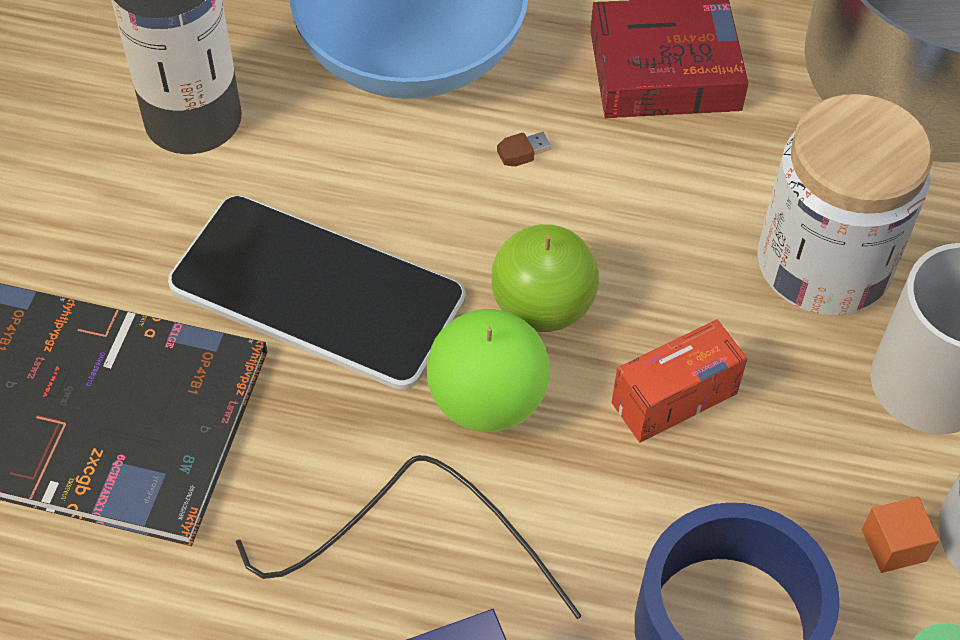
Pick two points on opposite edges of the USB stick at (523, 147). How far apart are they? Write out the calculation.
Physical size ~ 3.1 cm
Edge pixels: (499, 155), (547, 140)
Size in pixels = sqrt((547 - 499)**2 + (155 - 140)**2) = 50 px
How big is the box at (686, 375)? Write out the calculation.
Physical size ~ 7.3 cm
Edge pixels: (617, 410), (740, 349)
Size in pixels = sqrt((740 - 617)**2 + (410 - 349)**2) = 137 px
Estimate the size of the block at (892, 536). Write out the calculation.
Physical size ~ 3.3 cm
Edge pixels: (869, 547), (930, 521)
Size in pixels = sqrt((930 - 869)**2 + (547 - 521)**2) = 66 px
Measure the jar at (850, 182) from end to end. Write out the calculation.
Physical size ~ 12.4 cm
Edge pixels: (800, 307), (884, 100)
Size in pixels = sqrt((884 - 800)**2 + (307 - 100)**2) = 223 px
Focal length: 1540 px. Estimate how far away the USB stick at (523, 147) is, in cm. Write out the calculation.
Distance from the camera = focal length * physical size / size in pixels = 1540 * 3.1 / 50 = 95.5 cm
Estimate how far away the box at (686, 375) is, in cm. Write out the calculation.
Distance from the camera = focal length * physical size / size in pixels = 1540 * 7.3 / 137 = 82.1 cm
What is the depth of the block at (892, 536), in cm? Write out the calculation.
Distance from the camera = focal length * physical size / size in pixels = 1540 * 3.3 / 66 = 77.0 cm
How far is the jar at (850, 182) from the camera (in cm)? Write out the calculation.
Distance from the camera = focal length * physical size / size in pixels = 1540 * 12.4 / 223 = 85.6 cm
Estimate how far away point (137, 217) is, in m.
0.90
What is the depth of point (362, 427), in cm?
82.6
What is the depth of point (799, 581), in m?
0.76
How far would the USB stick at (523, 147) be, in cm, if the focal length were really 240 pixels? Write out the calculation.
Distance from the camera = focal length * physical size / size in pixels = 240 * 3.1 / 50 = 14.9 cm
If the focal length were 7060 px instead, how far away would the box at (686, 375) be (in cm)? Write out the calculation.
Distance from the camera = focal length * physical size / size in pixels = 7060 * 7.3 / 137 = 376.2 cm
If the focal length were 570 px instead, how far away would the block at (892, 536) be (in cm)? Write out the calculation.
Distance from the camera = focal length * physical size / size in pixels = 570 * 3.3 / 66 = 28.5 cm
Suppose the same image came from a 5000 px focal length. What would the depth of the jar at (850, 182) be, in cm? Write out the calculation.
Distance from the camera = focal length * physical size / size in pixels = 5000 * 12.4 / 223 = 278.0 cm
